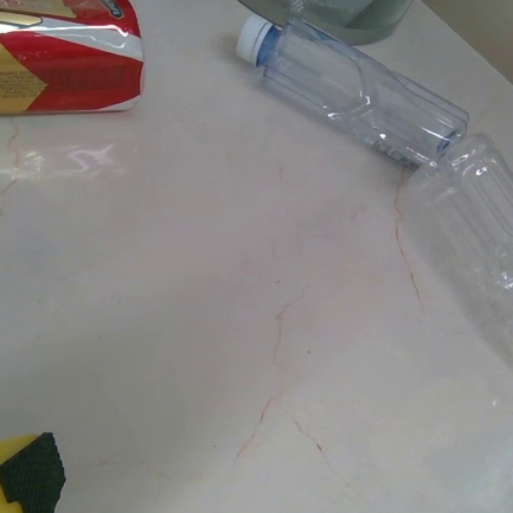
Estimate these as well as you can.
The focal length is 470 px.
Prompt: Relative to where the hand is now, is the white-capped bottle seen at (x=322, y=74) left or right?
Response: right

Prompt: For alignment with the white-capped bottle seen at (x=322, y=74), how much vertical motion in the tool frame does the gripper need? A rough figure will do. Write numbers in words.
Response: up by six centimetres

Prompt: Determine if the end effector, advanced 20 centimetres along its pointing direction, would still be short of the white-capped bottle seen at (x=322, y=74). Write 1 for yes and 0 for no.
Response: 1

